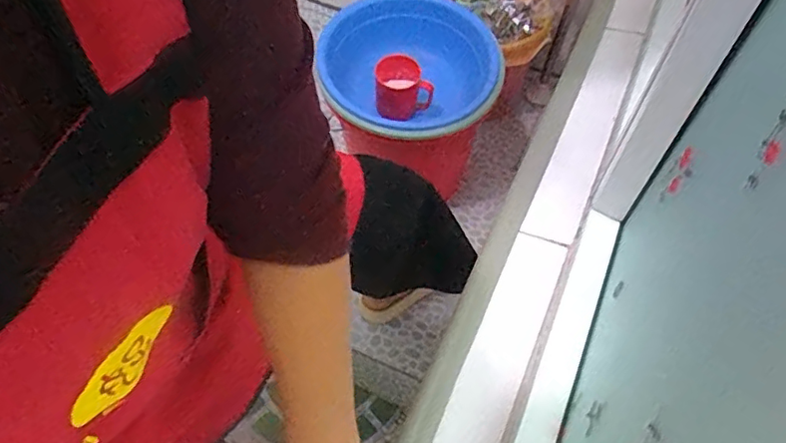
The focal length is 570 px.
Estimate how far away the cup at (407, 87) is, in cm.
110.8
